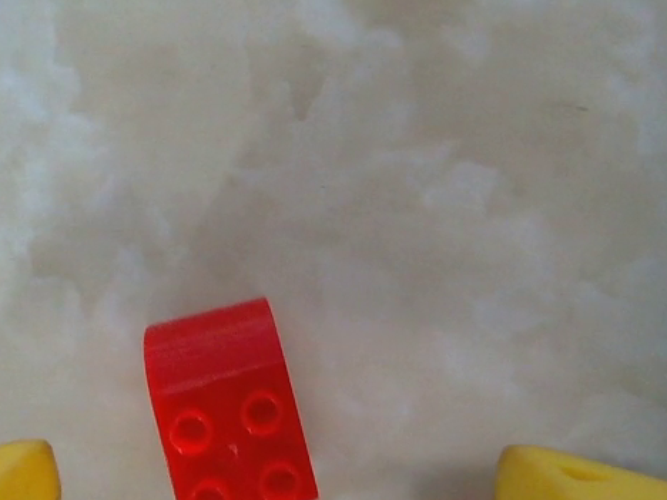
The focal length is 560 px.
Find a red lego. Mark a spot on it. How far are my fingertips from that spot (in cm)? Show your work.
Where the fingertips would meet: pixel (276, 471), depth ≈ 9.4 cm
Red lego: pixel (228, 412), depth ≈ 12.4 cm
Ahead = object depth - fingertip depth = 12.4 - 9.4 = 3.0 cm
Right of the fingertips ≈ -1.0 cm
Down from the fingertips ≈ -0.2 cm
Straight-line distance = √(ahead² + right² + down²) = √(3.0² + (-1.0)² + (-0.2)²) = 3.2 cm
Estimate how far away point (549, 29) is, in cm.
15.3
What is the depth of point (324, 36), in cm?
15.0
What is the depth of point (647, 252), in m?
0.152
